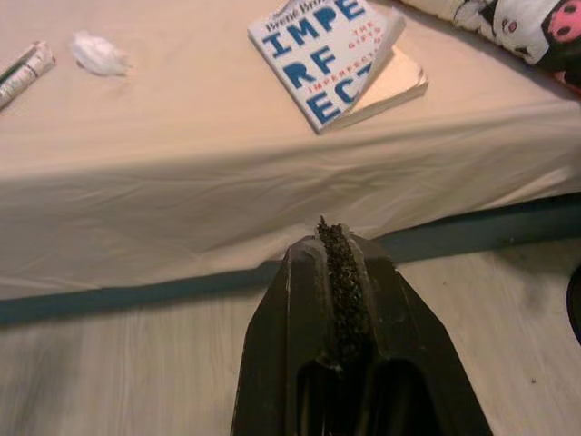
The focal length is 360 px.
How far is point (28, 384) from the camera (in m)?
0.683
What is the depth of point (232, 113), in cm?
38.6
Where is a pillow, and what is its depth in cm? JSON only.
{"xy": [539, 31], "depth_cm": 38.2}
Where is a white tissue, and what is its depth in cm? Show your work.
Pixel: (95, 54)
Opposite edges: (91, 71), (106, 39)
Size in pixels = sqrt((106 - 91)**2 + (71 - 39)**2) = 35 px
Physical size ~ 4.0 cm
Depth = focal length * physical size / size in pixels = 360 * 4.0 / 35 = 41.1 cm
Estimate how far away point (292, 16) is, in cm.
42.4
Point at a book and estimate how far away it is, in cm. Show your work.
Pixel: (329, 50)
Opposite edges: (281, 80), (404, 26)
Size in pixels = sqrt((404 - 281)**2 + (80 - 26)**2) = 134 px
Physical size ~ 13.6 cm
Depth = focal length * physical size / size in pixels = 360 * 13.6 / 134 = 36.5 cm
